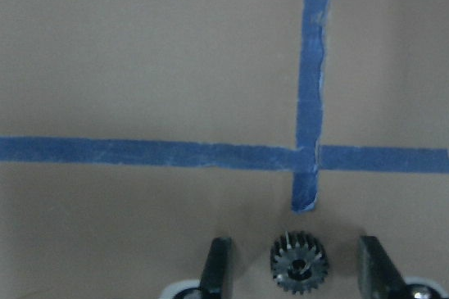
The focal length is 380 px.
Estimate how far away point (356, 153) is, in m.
0.15
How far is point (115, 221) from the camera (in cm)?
15.8
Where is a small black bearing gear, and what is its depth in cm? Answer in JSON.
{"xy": [299, 260], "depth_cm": 16.2}
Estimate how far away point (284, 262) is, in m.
0.16
